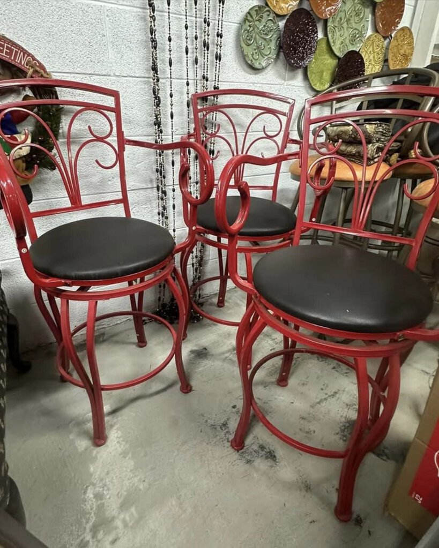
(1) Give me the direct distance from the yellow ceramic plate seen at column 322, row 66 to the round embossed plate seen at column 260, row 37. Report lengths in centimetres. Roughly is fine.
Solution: My estimate is 37 centimetres.
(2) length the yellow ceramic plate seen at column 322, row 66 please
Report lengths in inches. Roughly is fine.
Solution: Around 9 inches long.
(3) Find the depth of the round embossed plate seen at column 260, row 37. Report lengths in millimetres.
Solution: Estimated at 1428 millimetres.
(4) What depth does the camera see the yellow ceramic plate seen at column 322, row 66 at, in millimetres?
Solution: 1651 millimetres.
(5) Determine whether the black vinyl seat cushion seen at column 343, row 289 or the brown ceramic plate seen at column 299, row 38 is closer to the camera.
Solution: The black vinyl seat cushion, I think.
